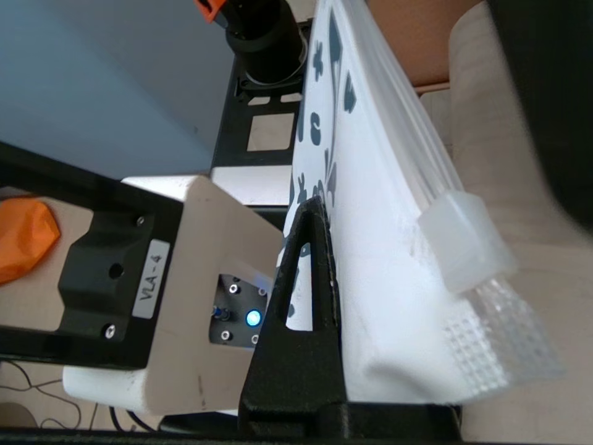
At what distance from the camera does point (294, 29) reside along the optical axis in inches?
18.89

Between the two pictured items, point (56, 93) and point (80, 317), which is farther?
point (56, 93)

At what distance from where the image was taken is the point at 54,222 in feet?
5.342

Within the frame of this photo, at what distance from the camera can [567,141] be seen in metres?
0.229

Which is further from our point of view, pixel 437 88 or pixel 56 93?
pixel 56 93

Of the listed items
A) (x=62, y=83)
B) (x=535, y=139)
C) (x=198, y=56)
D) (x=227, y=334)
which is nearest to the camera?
(x=535, y=139)

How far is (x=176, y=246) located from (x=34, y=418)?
4.900 feet

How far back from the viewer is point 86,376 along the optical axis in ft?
0.684

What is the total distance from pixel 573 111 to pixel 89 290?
290 millimetres

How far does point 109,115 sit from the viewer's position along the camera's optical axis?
1.022 m

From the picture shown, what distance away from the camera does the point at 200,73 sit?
106.1 cm

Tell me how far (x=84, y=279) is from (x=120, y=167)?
1.213 meters

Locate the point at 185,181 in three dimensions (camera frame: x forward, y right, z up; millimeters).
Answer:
(235, -65, 25)

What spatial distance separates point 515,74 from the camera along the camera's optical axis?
255mm

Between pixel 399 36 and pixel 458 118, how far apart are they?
1.510 ft

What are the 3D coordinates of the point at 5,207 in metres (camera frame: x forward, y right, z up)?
(1.726, -1.280, 0.067)

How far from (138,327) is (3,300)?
1861 millimetres

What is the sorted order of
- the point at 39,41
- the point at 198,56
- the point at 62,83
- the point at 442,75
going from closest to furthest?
the point at 442,75 < the point at 39,41 < the point at 62,83 < the point at 198,56

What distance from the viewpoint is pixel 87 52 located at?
814 millimetres

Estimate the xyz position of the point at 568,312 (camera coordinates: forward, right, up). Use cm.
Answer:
(20.2, 13.9, -4.6)

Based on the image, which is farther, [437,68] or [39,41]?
[39,41]

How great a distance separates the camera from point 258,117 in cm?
54.1

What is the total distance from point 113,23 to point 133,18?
51 millimetres
